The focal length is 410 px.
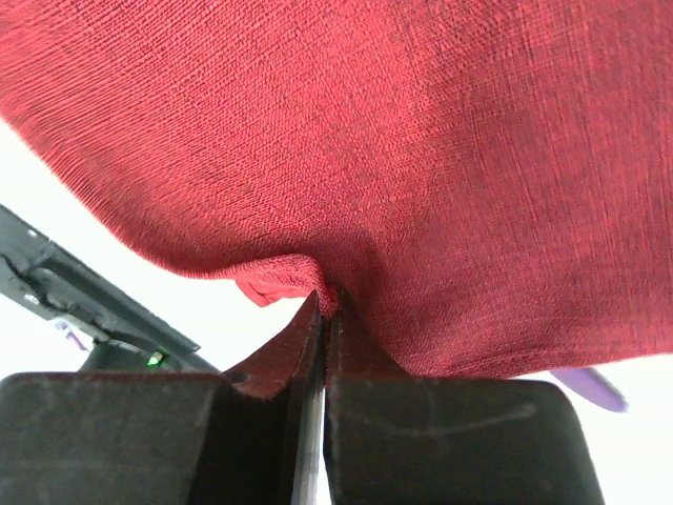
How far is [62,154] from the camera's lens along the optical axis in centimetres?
13.9

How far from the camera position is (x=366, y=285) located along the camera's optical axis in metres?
0.14

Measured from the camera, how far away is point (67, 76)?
0.12 meters

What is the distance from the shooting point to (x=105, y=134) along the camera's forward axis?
0.438ft

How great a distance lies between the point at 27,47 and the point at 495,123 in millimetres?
133

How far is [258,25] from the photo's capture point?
0.337 ft

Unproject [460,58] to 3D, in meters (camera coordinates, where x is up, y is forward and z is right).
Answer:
(0.045, 0.097, 0.027)

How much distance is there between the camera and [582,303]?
0.14 m

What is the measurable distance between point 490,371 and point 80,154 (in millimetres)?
167

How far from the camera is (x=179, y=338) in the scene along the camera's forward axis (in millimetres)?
315

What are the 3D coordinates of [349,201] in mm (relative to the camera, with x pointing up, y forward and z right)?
(15, 130, 2)

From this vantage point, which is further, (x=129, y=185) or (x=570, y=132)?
(x=129, y=185)

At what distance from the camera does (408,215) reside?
0.416 ft

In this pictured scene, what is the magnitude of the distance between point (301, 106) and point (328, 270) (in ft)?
0.18

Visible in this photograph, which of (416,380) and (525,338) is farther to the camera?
(525,338)

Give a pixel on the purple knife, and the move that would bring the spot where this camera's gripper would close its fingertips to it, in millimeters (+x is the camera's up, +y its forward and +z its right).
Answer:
(591, 388), offset (-59, 78, 142)

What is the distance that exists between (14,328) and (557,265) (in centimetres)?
45.8

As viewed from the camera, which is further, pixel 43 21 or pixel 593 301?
pixel 593 301
